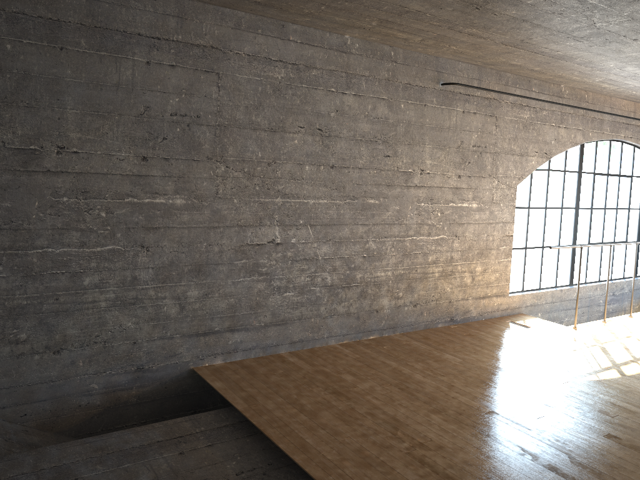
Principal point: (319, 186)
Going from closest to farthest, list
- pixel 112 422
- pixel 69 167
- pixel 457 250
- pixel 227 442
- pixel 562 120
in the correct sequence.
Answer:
1. pixel 227 442
2. pixel 69 167
3. pixel 112 422
4. pixel 457 250
5. pixel 562 120

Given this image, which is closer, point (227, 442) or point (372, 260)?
point (227, 442)

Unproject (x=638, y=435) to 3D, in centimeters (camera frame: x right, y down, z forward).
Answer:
(187, 146, 324)

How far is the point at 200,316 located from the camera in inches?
152

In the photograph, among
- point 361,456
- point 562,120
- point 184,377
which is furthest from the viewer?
point 562,120

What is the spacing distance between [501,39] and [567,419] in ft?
8.83

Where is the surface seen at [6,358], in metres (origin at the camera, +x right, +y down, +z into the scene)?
(-1.82, 1.00, 3.20)

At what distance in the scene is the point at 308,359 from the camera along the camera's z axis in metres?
4.17

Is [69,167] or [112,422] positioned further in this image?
[112,422]

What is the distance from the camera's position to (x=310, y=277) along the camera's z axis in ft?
14.4

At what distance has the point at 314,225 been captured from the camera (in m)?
4.36

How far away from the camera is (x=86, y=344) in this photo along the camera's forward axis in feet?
11.3

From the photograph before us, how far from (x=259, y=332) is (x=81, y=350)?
1.25 m

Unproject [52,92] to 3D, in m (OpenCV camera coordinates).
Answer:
(-1.57, -0.55, 3.25)

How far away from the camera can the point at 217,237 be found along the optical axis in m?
3.90

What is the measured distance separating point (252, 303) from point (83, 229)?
52.3 inches

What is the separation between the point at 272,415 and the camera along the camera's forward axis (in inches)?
126

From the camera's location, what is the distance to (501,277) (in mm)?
5740

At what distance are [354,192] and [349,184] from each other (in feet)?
0.30

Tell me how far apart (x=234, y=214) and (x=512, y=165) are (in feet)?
10.4

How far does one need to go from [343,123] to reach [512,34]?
1429 mm

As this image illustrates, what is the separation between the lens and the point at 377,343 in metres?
4.65

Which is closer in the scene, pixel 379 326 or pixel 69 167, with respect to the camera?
pixel 69 167
